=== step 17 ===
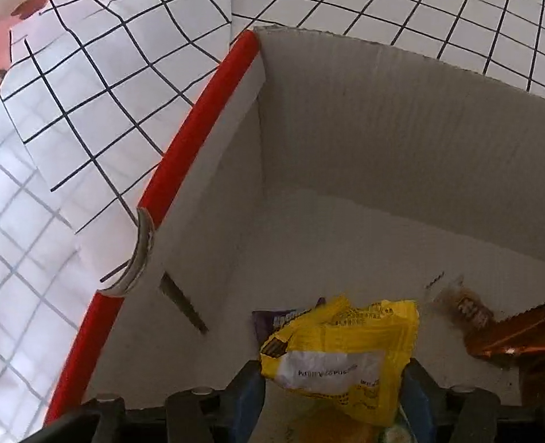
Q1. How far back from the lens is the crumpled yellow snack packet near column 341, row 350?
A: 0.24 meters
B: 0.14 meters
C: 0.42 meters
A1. B

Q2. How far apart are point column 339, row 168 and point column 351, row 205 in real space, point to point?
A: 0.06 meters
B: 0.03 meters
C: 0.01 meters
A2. B

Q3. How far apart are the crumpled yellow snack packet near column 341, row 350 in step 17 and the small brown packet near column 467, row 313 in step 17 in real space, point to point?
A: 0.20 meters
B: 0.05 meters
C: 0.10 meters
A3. C

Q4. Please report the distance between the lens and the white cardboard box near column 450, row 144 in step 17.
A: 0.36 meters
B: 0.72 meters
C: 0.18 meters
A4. C

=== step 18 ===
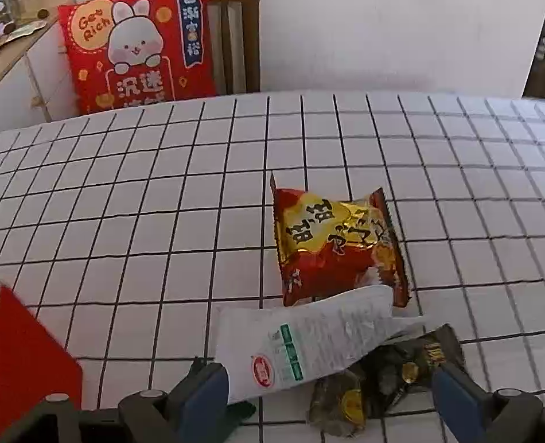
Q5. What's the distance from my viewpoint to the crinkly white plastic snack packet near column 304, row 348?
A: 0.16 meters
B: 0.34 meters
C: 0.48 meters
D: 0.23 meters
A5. D

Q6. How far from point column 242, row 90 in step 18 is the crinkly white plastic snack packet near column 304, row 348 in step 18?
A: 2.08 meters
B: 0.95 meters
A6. B

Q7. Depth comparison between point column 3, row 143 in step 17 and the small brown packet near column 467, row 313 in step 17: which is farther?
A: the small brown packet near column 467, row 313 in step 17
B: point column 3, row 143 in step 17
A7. B

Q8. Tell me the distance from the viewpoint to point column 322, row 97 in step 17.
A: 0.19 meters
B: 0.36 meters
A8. A

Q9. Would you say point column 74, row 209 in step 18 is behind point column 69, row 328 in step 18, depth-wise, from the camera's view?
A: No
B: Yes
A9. B

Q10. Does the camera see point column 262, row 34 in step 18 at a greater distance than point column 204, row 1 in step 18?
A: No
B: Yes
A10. B

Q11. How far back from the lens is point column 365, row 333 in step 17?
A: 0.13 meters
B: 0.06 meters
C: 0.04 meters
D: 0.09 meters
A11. A

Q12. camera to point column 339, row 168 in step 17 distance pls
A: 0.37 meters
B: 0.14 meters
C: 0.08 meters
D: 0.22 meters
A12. D

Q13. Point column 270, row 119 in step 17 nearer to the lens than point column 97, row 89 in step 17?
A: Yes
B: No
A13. A

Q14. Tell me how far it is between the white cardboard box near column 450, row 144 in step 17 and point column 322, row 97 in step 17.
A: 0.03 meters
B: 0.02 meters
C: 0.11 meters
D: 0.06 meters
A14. D

